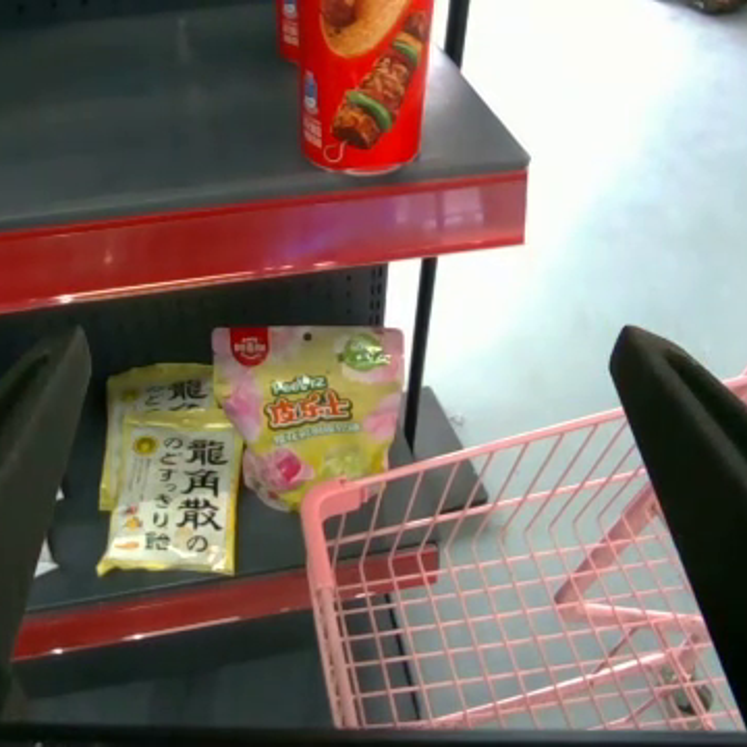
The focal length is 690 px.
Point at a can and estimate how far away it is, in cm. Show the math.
Pixel: (364, 34)
Endpoints: (301, 87), (424, 87)
Size in pixels = 424 − 301 = 123 px
Physical size ≈ 6.0 cm
Depth = focal length × physical size / size in pixels = 690 × 6.0 / 123 = 33.7 cm
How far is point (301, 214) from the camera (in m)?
0.355
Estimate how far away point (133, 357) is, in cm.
82.6
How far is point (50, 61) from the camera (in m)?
0.497
